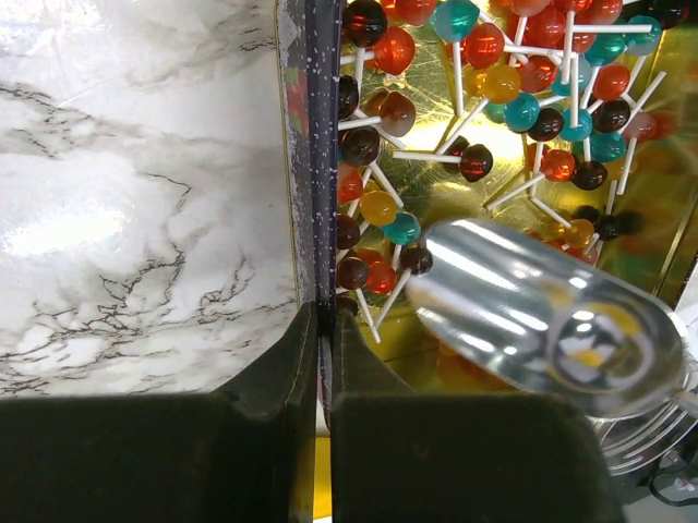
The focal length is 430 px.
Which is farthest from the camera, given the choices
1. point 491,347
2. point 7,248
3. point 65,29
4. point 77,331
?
point 491,347

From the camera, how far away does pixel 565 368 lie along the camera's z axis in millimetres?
179

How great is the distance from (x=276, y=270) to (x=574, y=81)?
143 mm

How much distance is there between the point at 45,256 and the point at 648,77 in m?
0.257

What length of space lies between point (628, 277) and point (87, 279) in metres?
0.247

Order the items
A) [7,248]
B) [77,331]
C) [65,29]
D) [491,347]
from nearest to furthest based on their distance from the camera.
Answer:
[65,29], [7,248], [77,331], [491,347]

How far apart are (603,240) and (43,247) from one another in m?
0.249

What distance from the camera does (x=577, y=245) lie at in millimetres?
215

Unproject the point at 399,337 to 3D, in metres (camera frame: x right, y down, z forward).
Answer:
(0.024, 0.035, 0.215)

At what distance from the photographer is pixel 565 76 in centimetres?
16.3

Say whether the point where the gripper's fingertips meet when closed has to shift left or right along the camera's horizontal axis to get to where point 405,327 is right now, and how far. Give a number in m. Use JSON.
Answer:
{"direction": "right", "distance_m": 0.033}

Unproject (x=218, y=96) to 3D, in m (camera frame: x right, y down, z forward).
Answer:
(-0.045, -0.058, 0.143)

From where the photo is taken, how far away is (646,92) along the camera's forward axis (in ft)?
0.617

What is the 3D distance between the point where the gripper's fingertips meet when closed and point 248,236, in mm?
51

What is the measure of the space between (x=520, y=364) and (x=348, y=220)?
0.318 ft

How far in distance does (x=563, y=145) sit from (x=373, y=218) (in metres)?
0.099

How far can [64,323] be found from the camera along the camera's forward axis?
0.528ft

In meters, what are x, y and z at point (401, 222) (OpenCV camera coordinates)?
(0.021, -0.018, 0.177)

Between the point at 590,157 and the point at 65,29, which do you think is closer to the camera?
the point at 65,29

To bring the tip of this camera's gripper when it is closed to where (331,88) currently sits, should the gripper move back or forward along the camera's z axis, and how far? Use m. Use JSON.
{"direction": "back", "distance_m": 0.054}

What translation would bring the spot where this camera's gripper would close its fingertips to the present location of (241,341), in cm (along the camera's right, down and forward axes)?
(-4.3, 1.5, 4.3)

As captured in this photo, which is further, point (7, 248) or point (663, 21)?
point (663, 21)

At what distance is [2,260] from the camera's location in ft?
0.472

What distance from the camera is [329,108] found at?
0.097 meters

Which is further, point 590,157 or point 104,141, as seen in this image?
point 590,157

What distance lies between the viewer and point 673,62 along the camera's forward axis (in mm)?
182

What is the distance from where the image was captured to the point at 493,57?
0.153 metres
